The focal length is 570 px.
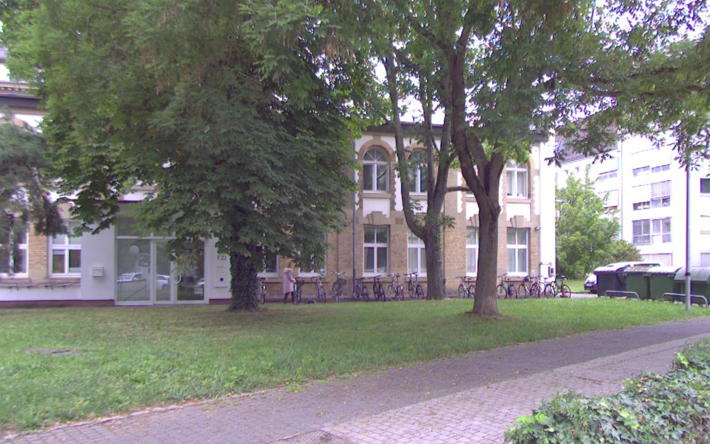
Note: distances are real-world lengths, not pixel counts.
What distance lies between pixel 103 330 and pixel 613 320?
11.4 meters

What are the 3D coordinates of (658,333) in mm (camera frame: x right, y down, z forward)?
(5659, 1995, 10420)

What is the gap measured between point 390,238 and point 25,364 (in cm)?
1933

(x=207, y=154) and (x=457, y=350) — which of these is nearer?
(x=457, y=350)

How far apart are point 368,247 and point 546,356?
2131 cm

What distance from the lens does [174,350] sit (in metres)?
8.67

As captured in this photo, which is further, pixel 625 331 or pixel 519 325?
pixel 519 325

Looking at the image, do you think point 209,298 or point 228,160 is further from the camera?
point 209,298

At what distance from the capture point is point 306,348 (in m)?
8.76

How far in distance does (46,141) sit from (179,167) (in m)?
7.70

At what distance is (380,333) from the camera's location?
404 inches

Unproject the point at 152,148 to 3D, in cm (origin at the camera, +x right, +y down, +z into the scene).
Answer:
(-381, -132, 1094)

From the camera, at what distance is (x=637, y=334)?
10.4m

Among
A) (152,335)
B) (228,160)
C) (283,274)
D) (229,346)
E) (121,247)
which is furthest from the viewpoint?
(121,247)

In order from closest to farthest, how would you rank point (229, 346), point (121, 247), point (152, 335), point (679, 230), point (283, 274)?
1. point (229, 346)
2. point (152, 335)
3. point (283, 274)
4. point (121, 247)
5. point (679, 230)

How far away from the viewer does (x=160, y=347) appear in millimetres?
9028

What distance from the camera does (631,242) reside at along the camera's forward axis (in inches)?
1914

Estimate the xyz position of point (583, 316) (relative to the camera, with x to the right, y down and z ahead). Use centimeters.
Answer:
(569, 227, 1395)

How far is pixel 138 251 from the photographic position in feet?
75.8

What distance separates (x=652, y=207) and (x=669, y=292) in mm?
35434

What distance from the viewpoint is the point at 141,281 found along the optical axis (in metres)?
23.0

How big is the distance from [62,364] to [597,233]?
4058 cm

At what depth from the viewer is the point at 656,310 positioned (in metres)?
15.5
